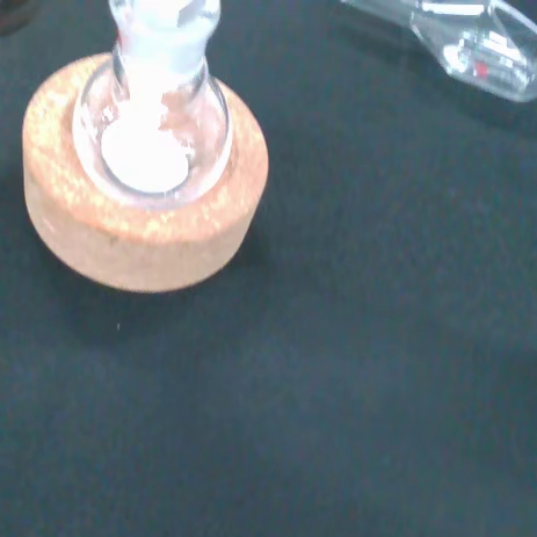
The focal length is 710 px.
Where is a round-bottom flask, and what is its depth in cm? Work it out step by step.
Location: (151, 121)
Edge pixels: (75, 104), (226, 104)
Size in pixels = 226 - 75 = 151 px
Physical size ≈ 4.6 cm
Distance from the camera = focal length * physical size / size in pixels = 710 * 4.6 / 151 = 21.6 cm
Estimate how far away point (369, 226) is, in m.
0.27
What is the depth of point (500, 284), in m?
0.27
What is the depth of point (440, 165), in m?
0.30
